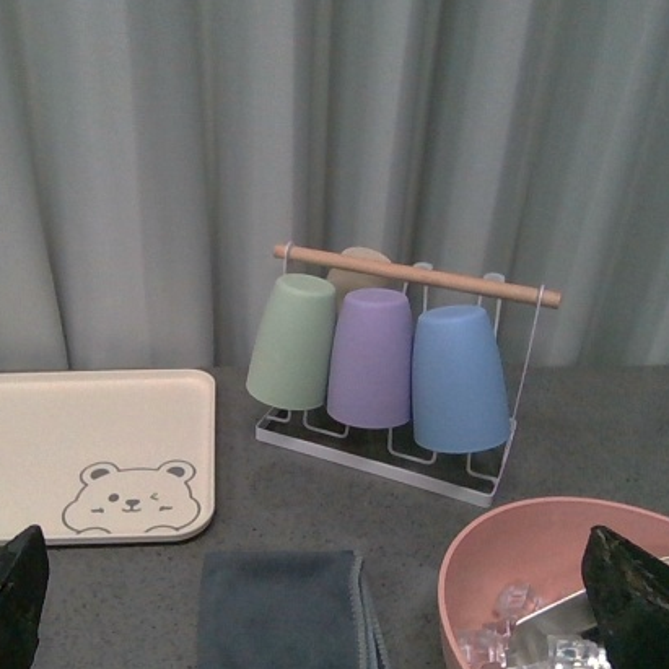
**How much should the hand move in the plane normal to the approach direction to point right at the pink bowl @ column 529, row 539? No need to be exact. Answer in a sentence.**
Move the gripper 0.17 m right and 0.22 m down.

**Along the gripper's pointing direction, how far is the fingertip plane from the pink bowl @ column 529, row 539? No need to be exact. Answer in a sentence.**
That'd be 0.24 m.

